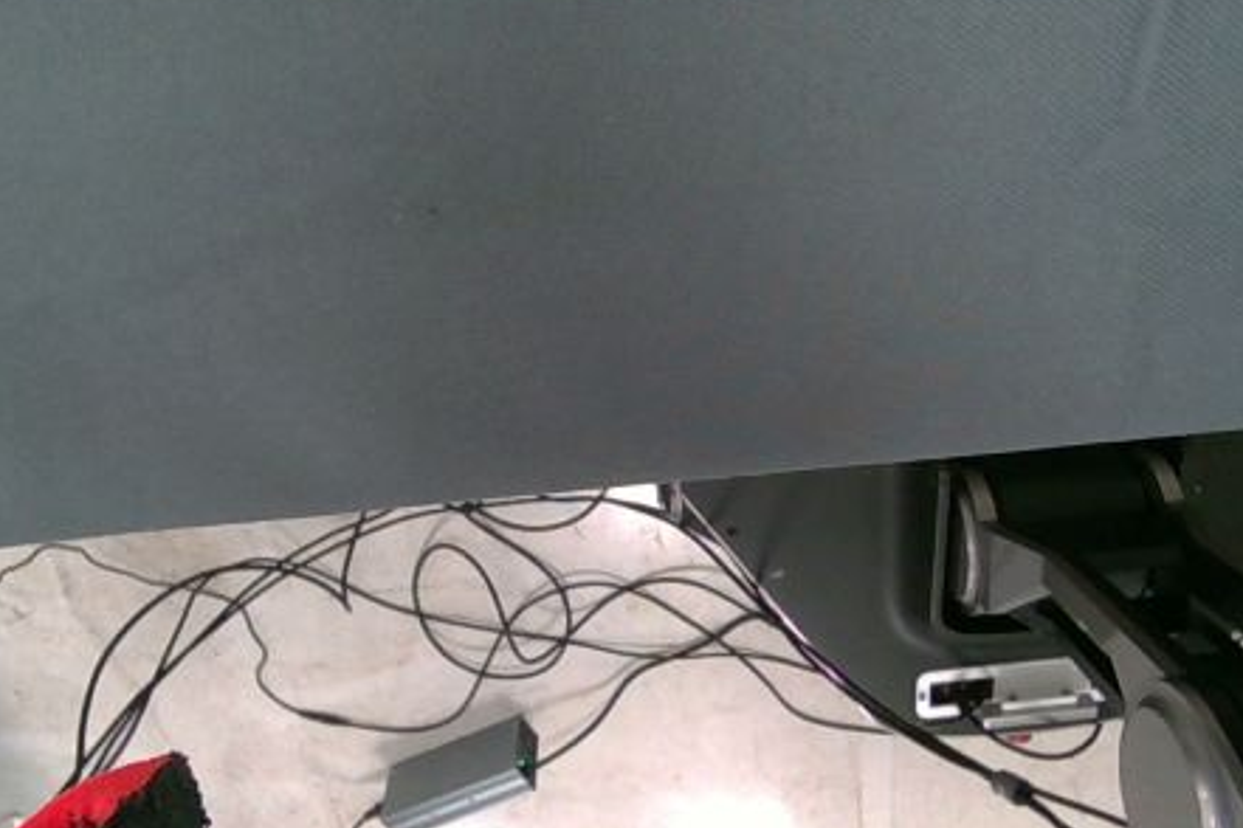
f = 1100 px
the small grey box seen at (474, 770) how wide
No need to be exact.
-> 0.1 meters
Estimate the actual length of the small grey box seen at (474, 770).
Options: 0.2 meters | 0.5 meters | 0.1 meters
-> 0.2 meters
